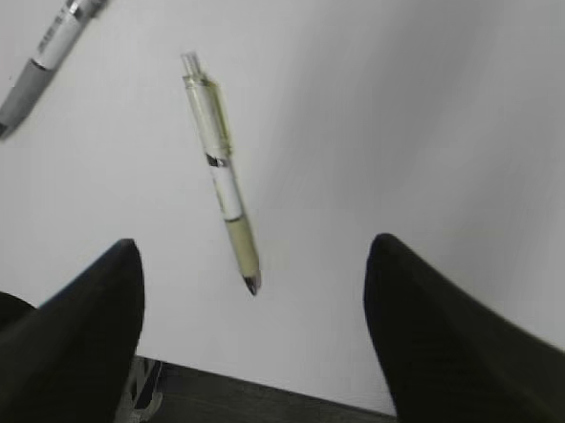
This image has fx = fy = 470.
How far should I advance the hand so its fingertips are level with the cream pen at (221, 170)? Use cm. 13.7
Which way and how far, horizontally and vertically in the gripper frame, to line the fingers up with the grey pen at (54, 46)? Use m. left: 0.097, up: 0.035
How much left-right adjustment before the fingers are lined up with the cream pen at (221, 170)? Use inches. left: 0.7
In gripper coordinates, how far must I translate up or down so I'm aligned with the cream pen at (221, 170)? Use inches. down: 1.2
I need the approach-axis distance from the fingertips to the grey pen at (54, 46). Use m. 0.142
